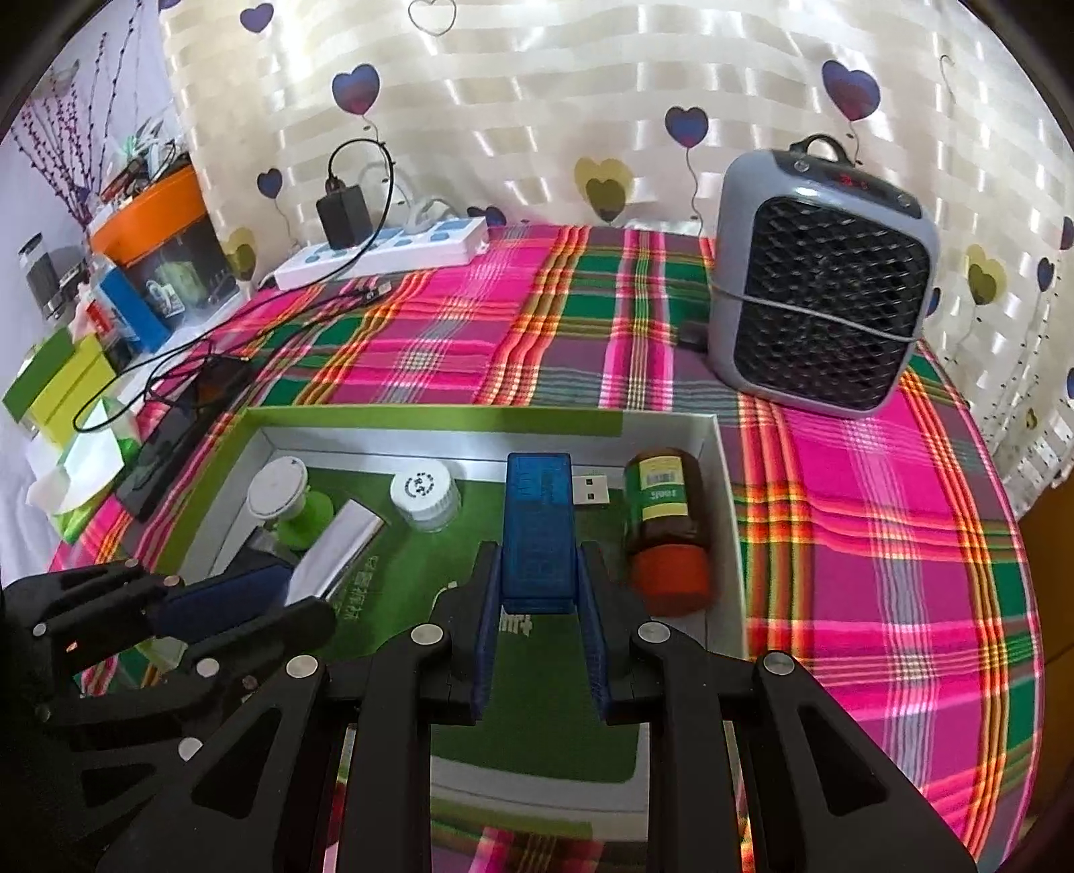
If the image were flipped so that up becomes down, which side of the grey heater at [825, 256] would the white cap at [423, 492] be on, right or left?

Left

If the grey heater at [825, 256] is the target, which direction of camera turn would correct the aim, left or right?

Right

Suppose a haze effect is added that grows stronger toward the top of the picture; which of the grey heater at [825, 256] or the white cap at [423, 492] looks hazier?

The grey heater

